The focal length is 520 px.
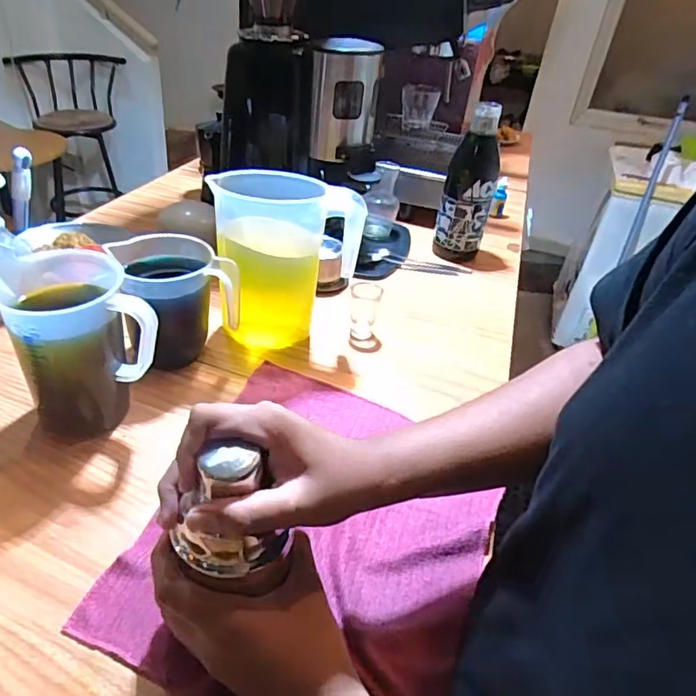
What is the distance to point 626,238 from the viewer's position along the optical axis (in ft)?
6.687

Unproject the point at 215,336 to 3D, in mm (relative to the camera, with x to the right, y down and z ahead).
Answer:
(-180, -17, 689)

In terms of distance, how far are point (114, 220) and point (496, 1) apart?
0.776 meters

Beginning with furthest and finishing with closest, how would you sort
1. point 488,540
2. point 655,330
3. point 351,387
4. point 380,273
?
point 380,273 > point 351,387 > point 488,540 > point 655,330

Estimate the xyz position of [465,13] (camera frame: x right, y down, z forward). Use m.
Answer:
(0.190, -0.546, 0.826)

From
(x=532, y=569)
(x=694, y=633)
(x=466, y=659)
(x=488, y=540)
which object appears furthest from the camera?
(x=488, y=540)

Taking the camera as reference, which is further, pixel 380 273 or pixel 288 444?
pixel 380 273

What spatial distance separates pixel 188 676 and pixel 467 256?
2.497 ft

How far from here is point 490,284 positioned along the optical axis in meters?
0.898

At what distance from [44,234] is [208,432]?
26.34 inches

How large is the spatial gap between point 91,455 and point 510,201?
3.443 feet

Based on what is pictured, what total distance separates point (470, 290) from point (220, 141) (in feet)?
1.762

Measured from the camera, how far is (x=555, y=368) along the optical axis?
0.426m

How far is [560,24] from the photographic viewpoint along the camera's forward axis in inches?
93.84

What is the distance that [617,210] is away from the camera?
1.973 metres

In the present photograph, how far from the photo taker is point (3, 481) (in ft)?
1.534

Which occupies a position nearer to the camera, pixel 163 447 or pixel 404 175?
pixel 163 447

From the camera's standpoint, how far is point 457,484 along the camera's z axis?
39.0 centimetres

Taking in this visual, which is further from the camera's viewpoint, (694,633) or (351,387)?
(351,387)

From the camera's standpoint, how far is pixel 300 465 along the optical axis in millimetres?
326

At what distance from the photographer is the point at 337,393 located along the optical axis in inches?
24.57

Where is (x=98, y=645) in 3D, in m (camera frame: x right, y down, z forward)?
(-0.183, 0.215, 0.379)

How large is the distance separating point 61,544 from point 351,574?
0.811ft
